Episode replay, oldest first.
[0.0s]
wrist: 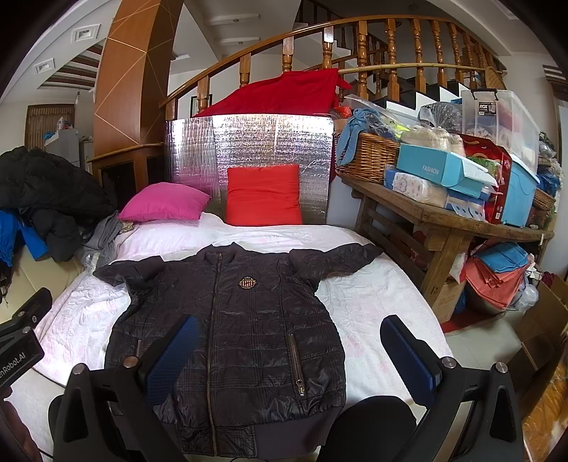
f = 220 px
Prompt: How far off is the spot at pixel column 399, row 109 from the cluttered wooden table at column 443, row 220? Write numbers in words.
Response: Ninety-eight centimetres.

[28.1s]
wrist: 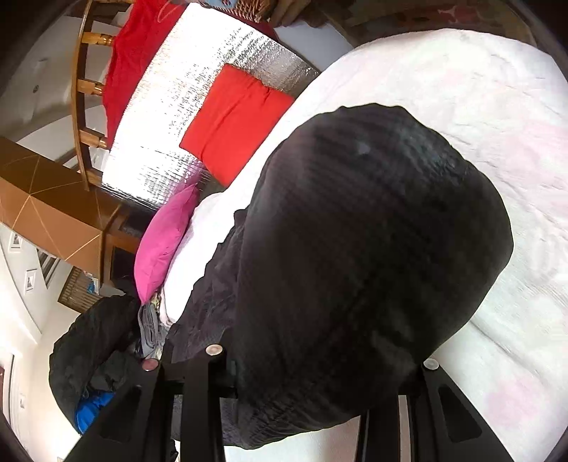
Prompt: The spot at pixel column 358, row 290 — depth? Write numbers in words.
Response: Six centimetres.

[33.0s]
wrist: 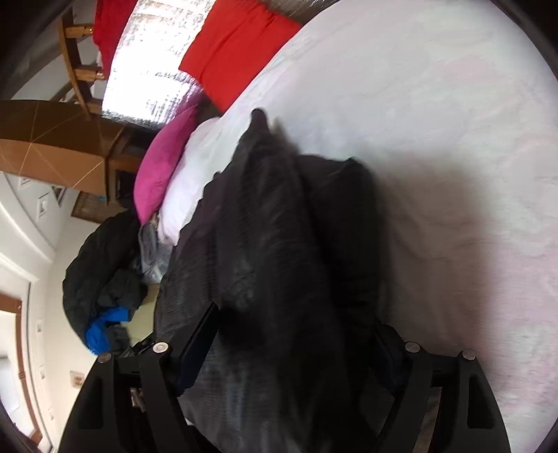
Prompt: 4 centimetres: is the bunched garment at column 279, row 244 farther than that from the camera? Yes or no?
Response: Yes.

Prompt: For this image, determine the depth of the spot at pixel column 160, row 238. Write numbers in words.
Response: Seventy-five centimetres.

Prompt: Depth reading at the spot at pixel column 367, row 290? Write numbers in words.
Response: Nine centimetres.

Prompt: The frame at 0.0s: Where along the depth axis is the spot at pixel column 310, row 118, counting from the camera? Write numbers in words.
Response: One hundred centimetres.

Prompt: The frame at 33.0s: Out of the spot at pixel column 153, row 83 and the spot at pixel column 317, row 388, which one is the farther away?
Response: The spot at pixel column 153, row 83.

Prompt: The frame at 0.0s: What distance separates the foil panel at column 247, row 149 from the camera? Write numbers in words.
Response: One hundred eight centimetres.

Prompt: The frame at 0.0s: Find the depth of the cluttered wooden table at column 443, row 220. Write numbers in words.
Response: Fifty-one centimetres.

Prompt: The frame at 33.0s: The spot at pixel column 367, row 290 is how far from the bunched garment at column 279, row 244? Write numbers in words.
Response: Four centimetres.

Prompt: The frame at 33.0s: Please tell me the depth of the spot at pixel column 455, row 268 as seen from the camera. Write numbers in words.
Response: Seven centimetres.

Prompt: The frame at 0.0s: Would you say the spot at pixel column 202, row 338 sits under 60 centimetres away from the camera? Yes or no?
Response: Yes.

